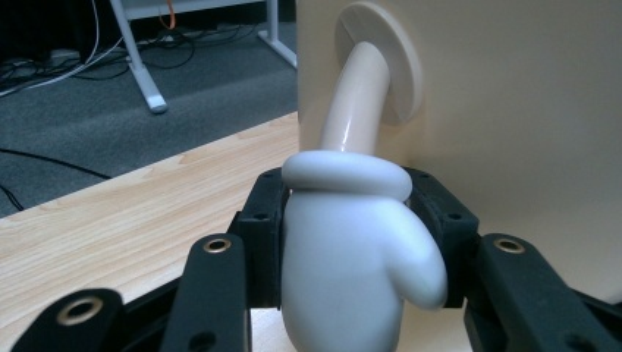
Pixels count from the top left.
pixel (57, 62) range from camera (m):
1.54
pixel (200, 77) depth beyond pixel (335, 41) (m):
1.44
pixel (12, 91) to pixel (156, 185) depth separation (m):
1.04
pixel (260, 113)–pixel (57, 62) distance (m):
1.05
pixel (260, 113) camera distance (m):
1.41
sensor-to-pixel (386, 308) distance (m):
0.07
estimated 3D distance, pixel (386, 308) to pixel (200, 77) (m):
1.69
